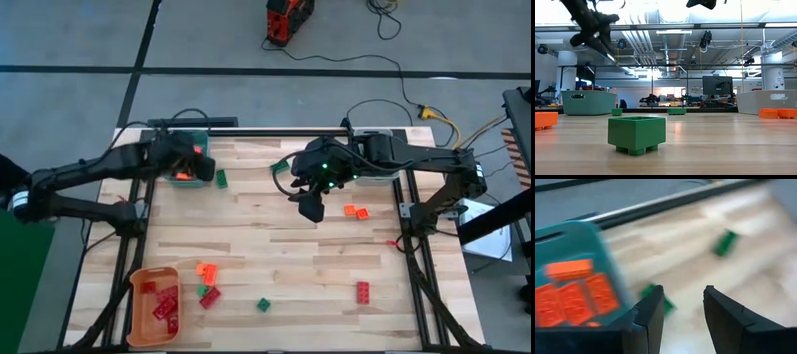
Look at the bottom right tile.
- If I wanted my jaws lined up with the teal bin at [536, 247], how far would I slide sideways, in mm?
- That's 219 mm to the left.
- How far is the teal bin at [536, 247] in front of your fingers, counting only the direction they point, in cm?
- Approximately 15.1 cm.
